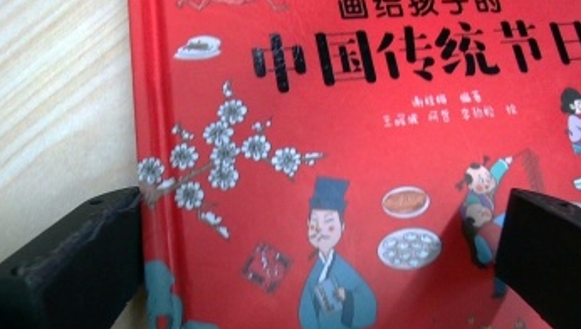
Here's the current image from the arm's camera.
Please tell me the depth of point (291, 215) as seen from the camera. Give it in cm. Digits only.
8.9
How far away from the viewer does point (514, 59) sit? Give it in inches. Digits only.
4.2
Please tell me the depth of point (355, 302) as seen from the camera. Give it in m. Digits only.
0.085
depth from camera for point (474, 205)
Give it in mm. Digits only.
94
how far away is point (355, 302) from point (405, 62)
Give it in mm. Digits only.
65
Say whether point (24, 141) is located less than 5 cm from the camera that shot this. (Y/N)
N
